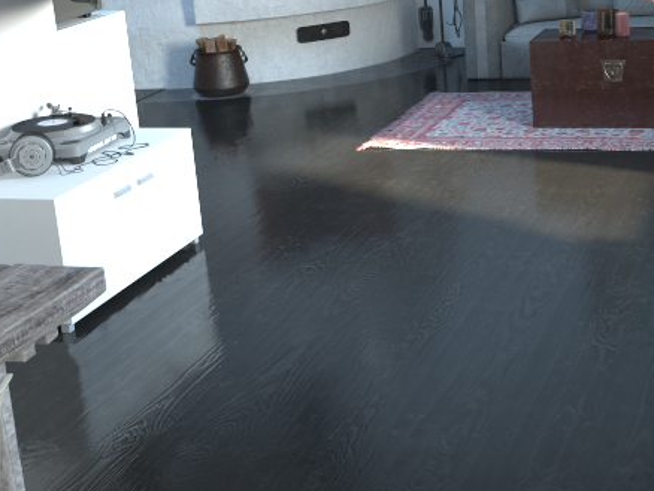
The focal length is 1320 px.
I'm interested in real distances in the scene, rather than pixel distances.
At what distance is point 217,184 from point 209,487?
10.6ft

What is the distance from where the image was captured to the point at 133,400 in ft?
14.0

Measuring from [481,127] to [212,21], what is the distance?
2504 mm

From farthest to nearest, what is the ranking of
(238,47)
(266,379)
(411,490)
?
(238,47)
(266,379)
(411,490)

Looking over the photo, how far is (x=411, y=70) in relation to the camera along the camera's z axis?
30.6 feet

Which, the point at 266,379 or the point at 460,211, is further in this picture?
the point at 460,211

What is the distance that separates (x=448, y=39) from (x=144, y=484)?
22.7 feet

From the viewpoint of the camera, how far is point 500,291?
4.88 metres

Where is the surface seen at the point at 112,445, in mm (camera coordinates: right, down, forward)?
(-622, 583, 3964)

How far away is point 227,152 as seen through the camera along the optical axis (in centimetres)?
737

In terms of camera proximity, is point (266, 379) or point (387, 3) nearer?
point (266, 379)

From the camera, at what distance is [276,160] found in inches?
280

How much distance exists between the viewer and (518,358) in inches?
168

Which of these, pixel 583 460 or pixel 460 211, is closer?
pixel 583 460

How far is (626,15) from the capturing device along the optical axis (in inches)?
277

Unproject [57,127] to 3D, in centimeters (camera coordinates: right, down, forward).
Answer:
(-105, -47, 529)

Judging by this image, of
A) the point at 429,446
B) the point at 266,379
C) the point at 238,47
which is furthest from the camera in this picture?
the point at 238,47

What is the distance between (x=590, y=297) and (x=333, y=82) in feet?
15.3

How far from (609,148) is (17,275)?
4317 millimetres

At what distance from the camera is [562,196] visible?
600cm

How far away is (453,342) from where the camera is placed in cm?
446

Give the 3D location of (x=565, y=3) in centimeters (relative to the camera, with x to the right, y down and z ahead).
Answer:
(159, -162, 872)

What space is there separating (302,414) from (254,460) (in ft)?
1.00
